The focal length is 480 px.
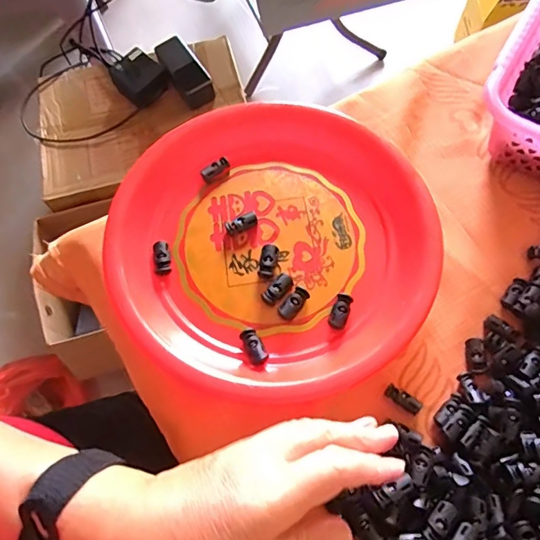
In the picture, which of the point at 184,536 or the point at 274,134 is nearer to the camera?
the point at 184,536

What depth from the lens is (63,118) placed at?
0.863 meters

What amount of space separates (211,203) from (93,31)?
0.697m

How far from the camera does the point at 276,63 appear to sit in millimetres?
1113

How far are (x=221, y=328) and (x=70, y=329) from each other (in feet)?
1.800

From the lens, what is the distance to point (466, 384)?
14.00 inches

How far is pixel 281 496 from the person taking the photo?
245 mm

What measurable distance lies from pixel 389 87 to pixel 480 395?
0.996 ft

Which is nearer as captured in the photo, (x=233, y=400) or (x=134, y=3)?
(x=233, y=400)

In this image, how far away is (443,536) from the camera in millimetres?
304

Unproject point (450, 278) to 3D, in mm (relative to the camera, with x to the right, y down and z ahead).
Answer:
(151, 7, 400)

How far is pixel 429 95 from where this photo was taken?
0.475 metres

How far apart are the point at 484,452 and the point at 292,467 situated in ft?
0.483

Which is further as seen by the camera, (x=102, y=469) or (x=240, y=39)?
(x=240, y=39)

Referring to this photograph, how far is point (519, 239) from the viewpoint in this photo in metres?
0.413

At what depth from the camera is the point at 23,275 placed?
0.981 m

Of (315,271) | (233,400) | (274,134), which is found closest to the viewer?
(233,400)

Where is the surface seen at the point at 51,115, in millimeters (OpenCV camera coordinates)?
(-396, -281, 861)

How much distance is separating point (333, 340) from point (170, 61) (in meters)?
0.704

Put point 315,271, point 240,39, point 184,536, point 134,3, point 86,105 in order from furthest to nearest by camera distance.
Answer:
point 240,39, point 134,3, point 86,105, point 315,271, point 184,536

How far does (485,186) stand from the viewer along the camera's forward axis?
0.436m

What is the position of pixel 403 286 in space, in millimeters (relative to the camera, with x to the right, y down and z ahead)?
(102, 13, 367)

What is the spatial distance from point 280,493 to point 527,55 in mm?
427
